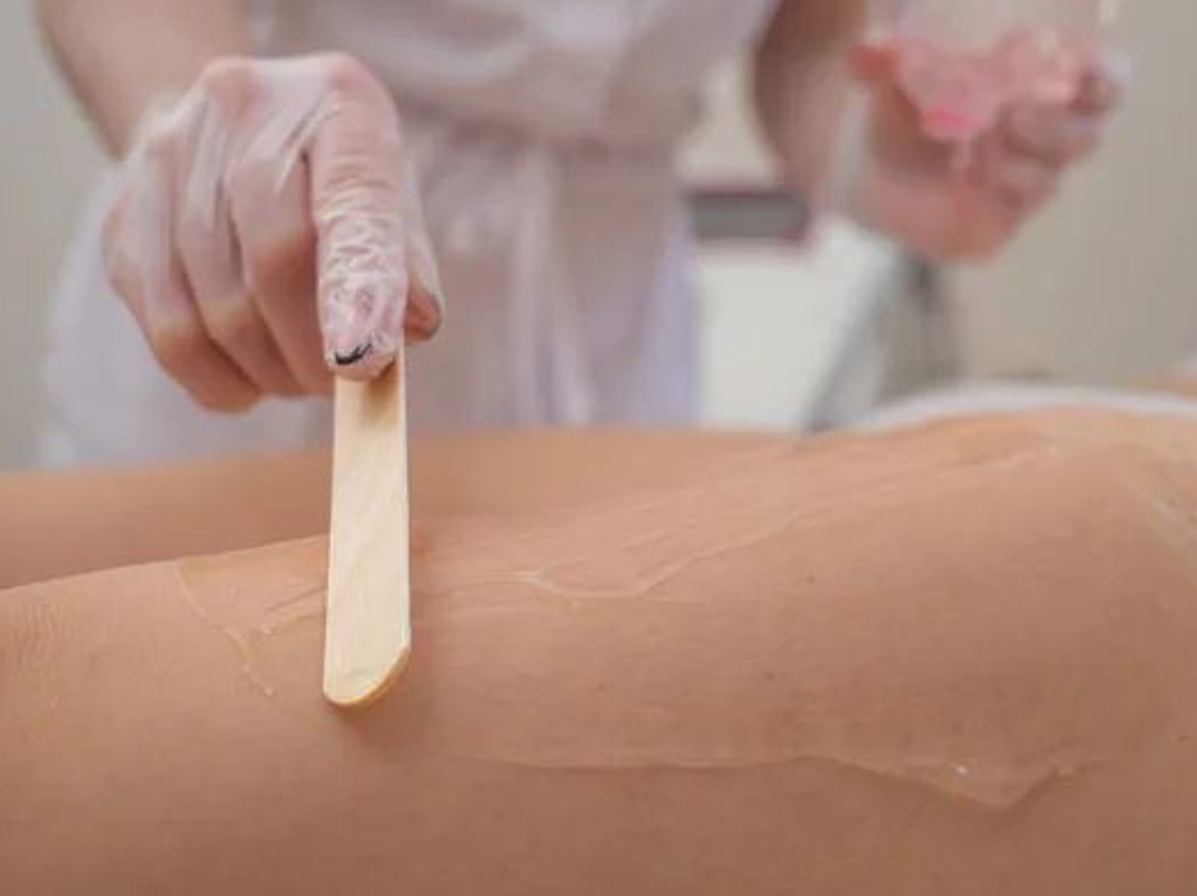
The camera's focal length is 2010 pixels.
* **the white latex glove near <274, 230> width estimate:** 0.093 m
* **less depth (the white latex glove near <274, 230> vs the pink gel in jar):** the white latex glove
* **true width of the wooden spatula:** 0.018 m
